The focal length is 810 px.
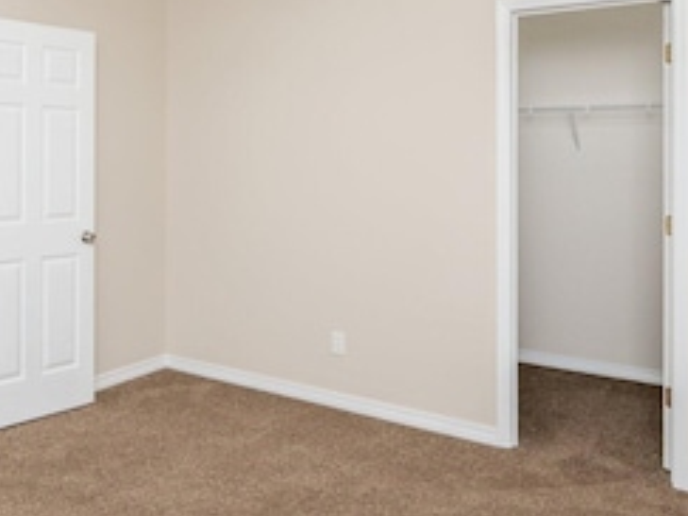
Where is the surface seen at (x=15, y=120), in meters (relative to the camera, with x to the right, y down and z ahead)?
(-1.64, -0.69, 3.79)

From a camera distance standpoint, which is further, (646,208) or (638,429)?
(646,208)

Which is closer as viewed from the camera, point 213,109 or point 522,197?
point 213,109

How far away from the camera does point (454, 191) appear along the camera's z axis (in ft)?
13.9

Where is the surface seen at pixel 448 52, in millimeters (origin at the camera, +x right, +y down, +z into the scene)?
(462, -1007, 4177)

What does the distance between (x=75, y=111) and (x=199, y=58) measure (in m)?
1.02

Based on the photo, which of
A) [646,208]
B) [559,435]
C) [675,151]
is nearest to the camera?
[675,151]

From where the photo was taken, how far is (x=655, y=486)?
382 cm

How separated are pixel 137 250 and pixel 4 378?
1.29 metres

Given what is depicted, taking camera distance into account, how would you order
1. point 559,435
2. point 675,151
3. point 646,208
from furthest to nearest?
point 646,208 > point 559,435 > point 675,151

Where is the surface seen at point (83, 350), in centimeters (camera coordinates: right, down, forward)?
(-143, 51, 427)

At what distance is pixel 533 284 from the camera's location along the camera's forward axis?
19.9ft

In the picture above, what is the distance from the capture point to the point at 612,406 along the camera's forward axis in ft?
16.4

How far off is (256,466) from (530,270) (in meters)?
3.01

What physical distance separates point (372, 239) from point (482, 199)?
2.00 feet

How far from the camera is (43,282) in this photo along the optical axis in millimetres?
4012

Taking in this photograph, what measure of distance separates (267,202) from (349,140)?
2.04ft

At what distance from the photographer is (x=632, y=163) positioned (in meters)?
5.67

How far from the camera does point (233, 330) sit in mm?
4914

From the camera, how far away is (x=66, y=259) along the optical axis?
13.6ft

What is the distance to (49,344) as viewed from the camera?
406 cm

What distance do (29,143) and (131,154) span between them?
0.91 meters

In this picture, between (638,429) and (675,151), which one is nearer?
(675,151)
